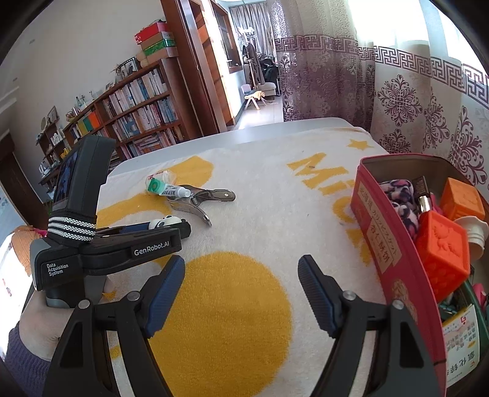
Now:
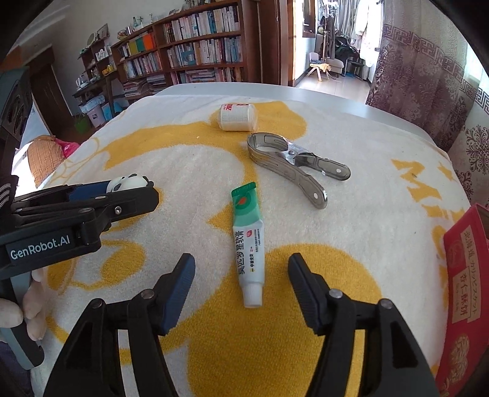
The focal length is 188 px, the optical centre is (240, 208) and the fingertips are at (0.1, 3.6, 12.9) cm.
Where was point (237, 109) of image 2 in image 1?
[156, 178]
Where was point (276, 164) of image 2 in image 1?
[184, 208]
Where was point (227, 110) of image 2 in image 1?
[150, 180]
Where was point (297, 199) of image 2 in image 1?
[199, 226]
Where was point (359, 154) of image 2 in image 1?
[254, 175]
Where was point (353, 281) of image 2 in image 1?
[241, 270]
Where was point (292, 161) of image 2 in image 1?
[195, 201]
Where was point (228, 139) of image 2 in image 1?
[157, 200]
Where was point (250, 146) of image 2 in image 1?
[169, 200]
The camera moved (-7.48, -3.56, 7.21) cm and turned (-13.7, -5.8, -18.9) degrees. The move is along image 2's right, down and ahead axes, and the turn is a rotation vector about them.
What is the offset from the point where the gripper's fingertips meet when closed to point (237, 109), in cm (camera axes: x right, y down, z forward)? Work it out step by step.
Match in image 1: (156, 178)
Lens distortion: too large to triangulate
Depth by eye ≈ 21.2 cm
Right of the camera ≈ -0.3 cm
Down from the camera ≈ -12.4 cm
Offset = (right, down, depth) - fingertips = (-0.3, -12.4, 21.2) - (0.1, 3.6, 12.9) = (-0.4, -16.0, 8.3) cm
Would the fingertips close on that exact spot? no
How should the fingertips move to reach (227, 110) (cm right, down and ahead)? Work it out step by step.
Match in image 1: (150, 180)
Lens distortion: too large to triangulate
Depth by eye ≈ 21.3 cm
Right of the camera ≈ -1.7 cm
Down from the camera ≈ -12.4 cm
Offset = (right, down, depth) - fingertips = (-1.7, -12.4, 21.3) - (0.1, 3.6, 12.9) = (-1.8, -16.0, 8.4) cm
Would the fingertips close on that exact spot? no
